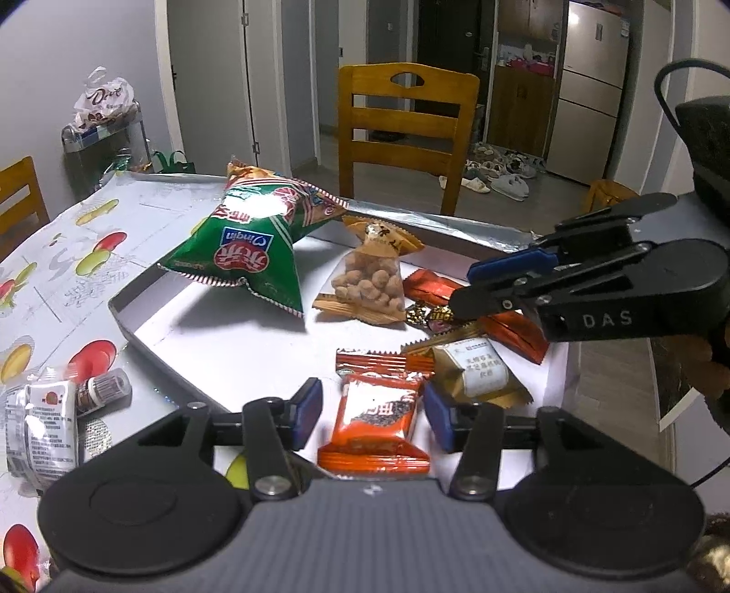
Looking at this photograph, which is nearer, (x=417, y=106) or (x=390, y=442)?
(x=390, y=442)

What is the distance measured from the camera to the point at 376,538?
0.04m

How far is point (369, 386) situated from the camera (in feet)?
0.58

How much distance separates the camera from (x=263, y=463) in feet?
0.23

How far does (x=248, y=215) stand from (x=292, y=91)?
239.7 cm

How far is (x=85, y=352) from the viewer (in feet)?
0.70

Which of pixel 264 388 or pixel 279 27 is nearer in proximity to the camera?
pixel 264 388

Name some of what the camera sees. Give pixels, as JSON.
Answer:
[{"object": "fruit-print desk", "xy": [69, 256]}]

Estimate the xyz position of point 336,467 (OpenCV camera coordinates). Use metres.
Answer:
(-0.017, 0.079, 0.150)

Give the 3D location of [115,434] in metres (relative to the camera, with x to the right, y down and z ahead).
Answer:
(-0.170, 0.087, 0.165)

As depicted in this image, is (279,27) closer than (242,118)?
Yes

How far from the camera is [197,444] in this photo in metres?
0.07

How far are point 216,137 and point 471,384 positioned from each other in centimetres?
283.8

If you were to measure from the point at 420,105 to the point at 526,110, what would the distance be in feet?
3.90

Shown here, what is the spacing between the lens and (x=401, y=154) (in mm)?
981

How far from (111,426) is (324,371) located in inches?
6.25

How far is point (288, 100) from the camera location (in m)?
2.05

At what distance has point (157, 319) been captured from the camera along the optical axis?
23.7 centimetres
